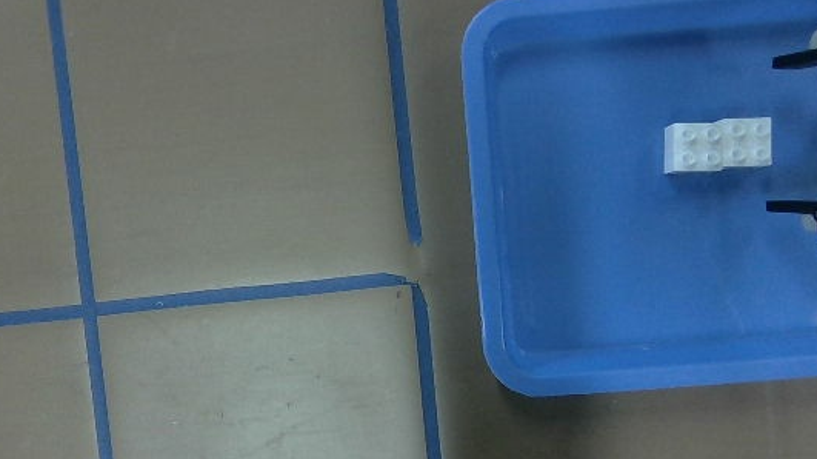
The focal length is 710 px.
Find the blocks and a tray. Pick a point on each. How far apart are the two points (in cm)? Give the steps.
Blocks: at (719, 148), depth ≈ 47.5 cm
Tray: at (617, 282), depth ≈ 50.2 cm
Difference in the image plane ≈ 10.7 cm
Depth difference = 50.2 - 47.5 = 2.7 cm
Straight-line distance = √(difference in the image plane² + depth difference²) = √(10.7² + 2.7²) = 11.0 cm
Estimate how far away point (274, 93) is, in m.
0.507
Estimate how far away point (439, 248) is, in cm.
50.7
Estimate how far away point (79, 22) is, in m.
0.511
